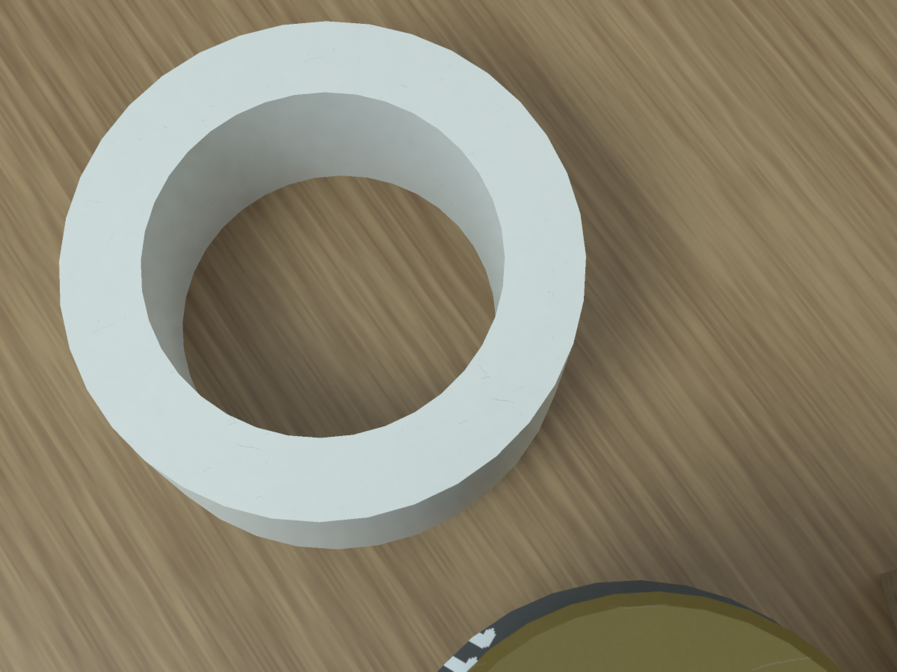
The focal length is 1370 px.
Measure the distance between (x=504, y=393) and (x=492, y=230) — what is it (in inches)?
1.68

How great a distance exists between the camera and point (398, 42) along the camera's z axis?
0.300 metres

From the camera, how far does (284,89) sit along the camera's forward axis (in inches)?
11.68

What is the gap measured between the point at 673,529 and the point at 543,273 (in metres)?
0.075

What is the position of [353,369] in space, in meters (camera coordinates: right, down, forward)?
(-0.023, 0.008, 0.330)

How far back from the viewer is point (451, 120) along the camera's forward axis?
0.967ft

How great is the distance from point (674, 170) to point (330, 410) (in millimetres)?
105

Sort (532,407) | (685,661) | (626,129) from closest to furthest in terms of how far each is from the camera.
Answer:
(685,661)
(532,407)
(626,129)

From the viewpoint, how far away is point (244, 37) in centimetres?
30.0

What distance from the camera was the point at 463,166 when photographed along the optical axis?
0.300 metres

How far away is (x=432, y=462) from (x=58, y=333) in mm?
110

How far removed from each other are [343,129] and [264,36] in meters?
0.029

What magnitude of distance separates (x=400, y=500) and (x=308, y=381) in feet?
0.211

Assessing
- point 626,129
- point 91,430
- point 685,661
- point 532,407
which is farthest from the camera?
point 626,129

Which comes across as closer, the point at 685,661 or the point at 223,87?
the point at 685,661

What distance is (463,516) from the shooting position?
1.052 feet

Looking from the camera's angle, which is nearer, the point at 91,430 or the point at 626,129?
the point at 91,430

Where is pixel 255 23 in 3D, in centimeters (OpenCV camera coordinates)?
(-5.0, -8.1, 35.4)

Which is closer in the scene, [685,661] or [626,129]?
[685,661]

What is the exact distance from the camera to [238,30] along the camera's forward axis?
1.159ft

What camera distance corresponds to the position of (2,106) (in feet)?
1.139

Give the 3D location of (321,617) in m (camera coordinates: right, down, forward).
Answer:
(-0.029, 0.064, 0.314)

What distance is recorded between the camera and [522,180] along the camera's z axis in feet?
0.956
